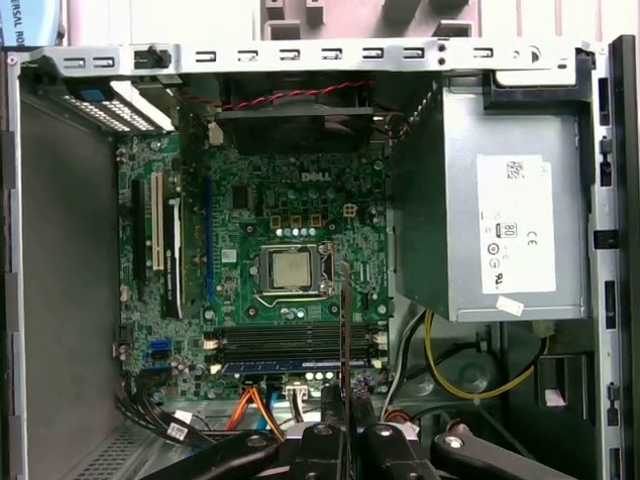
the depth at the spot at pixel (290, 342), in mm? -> 357 millimeters.
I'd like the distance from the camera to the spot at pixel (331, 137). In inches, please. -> 11.0 inches.
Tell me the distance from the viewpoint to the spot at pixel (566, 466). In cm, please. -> 25.2 centimeters.
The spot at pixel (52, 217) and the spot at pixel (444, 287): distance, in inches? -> 10.5 inches.
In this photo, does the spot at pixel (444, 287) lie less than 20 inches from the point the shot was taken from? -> Yep.
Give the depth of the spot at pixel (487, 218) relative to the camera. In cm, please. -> 22.5 centimeters.
